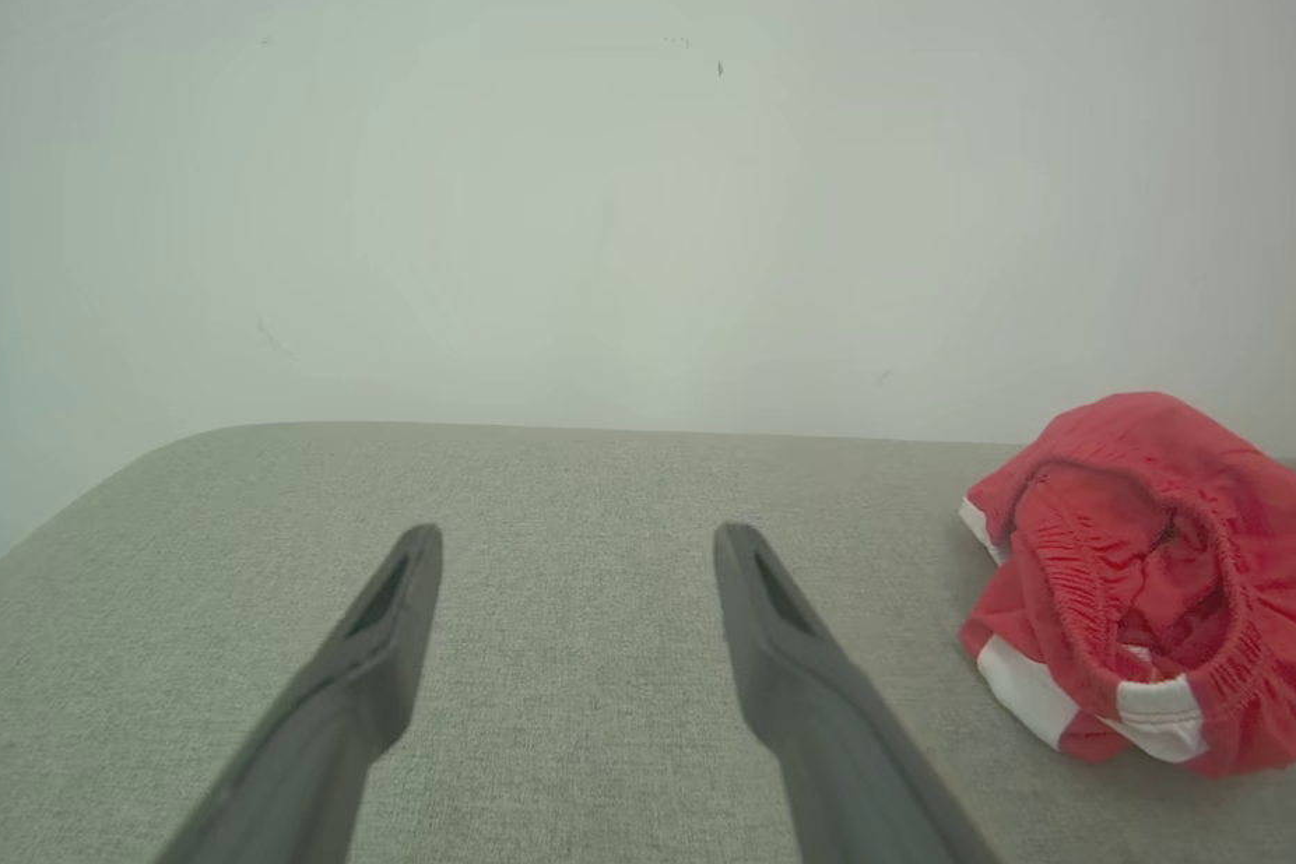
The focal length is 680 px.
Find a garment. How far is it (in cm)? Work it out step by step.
Pixel: (1175, 634)
Opposite edges: (1072, 754), (1252, 448)
Apparent size = sqrt((1252 - 1072)^2 + (754 - 448)^2) = 355 px
Real size: about 12.5 cm
Distance from the camera = focal length * real size / apparent size = 680 * 12.5 / 355 = 23.9 cm
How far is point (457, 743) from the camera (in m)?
0.243
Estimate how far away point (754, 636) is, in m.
0.091
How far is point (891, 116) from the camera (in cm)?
53.7
